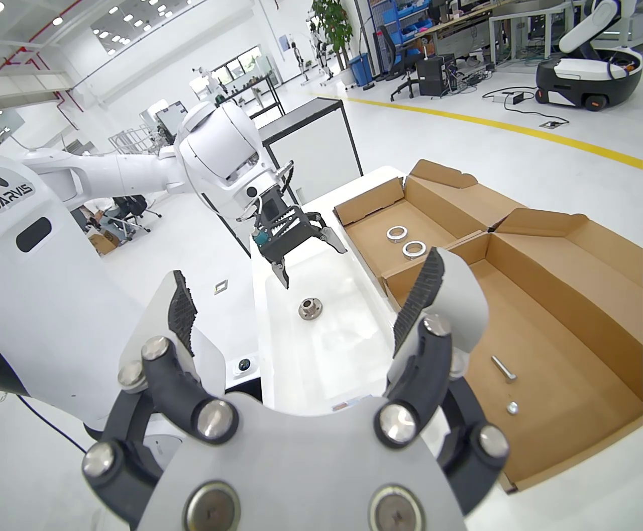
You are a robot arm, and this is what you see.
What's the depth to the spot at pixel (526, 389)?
I'd say 301 mm.
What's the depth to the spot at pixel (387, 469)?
I'd say 50 mm.
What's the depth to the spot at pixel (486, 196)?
I'd say 676 mm.
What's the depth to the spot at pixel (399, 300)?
I'd say 479 mm.
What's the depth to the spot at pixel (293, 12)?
I'd say 4708 mm.
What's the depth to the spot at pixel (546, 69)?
I'd say 1776 mm.
